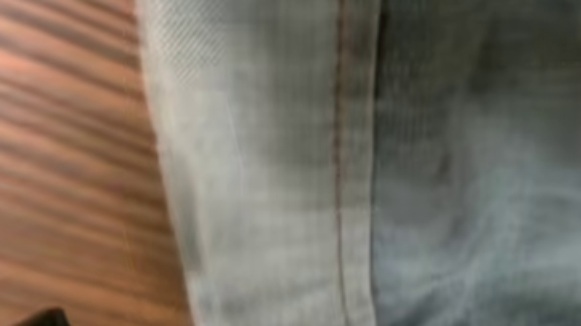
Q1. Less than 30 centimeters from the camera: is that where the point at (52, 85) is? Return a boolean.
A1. True

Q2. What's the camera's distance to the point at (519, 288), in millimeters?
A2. 188 millimeters

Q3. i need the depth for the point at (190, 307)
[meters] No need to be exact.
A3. 0.18 meters

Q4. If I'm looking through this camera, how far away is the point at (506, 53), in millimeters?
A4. 136 millimeters

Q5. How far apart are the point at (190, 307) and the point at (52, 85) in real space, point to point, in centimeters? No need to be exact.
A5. 9 centimeters

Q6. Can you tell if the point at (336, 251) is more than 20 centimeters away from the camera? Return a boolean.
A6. False

